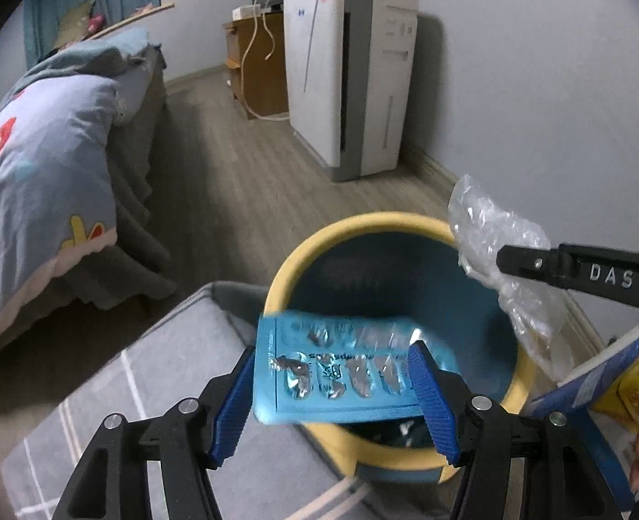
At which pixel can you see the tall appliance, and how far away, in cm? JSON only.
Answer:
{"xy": [355, 69], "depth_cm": 55.2}

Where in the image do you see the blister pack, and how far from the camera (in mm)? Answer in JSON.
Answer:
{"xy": [337, 369], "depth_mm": 111}

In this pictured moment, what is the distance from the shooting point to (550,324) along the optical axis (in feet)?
0.406

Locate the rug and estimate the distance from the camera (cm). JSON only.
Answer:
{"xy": [154, 388], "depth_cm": 21.9}

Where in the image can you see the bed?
(40, 169)

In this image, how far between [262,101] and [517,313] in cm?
128.2

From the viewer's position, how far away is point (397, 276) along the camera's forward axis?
364 millimetres

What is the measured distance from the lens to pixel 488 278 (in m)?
0.158

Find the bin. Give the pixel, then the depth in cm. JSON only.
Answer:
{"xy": [287, 269], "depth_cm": 26.3}

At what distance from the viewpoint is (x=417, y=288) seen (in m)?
0.371

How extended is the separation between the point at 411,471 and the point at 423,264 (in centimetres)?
24.6

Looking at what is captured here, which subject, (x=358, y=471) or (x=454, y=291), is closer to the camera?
(x=358, y=471)

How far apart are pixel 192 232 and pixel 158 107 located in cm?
91.6

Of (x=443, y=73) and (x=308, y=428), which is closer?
(x=308, y=428)

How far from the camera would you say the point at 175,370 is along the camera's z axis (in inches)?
9.10

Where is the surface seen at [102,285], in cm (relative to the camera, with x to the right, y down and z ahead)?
(-37.7, 3.6, 37.7)

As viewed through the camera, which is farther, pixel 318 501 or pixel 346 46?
pixel 346 46

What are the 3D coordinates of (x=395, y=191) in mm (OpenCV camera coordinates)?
(217, -198, 773)

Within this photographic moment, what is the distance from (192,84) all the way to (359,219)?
2.504m

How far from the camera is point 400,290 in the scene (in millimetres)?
385

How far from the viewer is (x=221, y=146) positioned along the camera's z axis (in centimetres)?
100.0

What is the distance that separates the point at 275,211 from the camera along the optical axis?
0.726 m
